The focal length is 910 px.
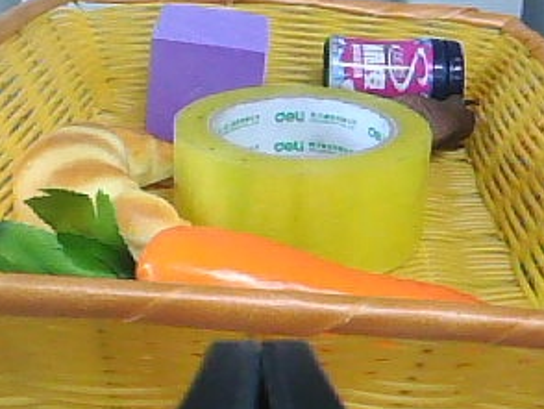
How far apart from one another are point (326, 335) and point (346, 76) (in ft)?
1.043

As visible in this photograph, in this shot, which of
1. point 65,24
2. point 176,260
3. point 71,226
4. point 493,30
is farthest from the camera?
point 493,30

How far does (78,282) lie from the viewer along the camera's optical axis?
0.212 meters

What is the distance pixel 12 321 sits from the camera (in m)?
0.216

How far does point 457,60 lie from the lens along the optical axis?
520 millimetres

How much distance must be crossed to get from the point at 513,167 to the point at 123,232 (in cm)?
20.0

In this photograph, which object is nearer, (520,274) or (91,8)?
(520,274)

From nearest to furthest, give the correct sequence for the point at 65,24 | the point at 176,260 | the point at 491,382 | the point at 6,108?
the point at 491,382 < the point at 176,260 < the point at 6,108 < the point at 65,24

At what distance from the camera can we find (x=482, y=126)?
0.502 metres

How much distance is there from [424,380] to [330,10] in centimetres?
37.3

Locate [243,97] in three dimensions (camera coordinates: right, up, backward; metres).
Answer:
(-0.013, 0.050, -0.422)

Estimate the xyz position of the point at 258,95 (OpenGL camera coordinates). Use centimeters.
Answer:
(-0.6, 5.1, -42.3)

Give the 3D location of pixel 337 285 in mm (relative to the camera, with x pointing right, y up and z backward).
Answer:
(21, -26, -295)

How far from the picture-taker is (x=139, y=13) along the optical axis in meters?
0.552

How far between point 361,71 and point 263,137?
0.111 meters

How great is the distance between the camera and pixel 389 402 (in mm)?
236

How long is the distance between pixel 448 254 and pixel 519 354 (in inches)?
6.72

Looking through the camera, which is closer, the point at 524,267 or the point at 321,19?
the point at 524,267

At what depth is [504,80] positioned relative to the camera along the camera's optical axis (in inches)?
20.13

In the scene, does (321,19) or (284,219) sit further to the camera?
(321,19)

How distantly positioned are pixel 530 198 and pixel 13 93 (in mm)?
243

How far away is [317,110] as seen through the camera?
425 millimetres

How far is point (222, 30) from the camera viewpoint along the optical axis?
480mm
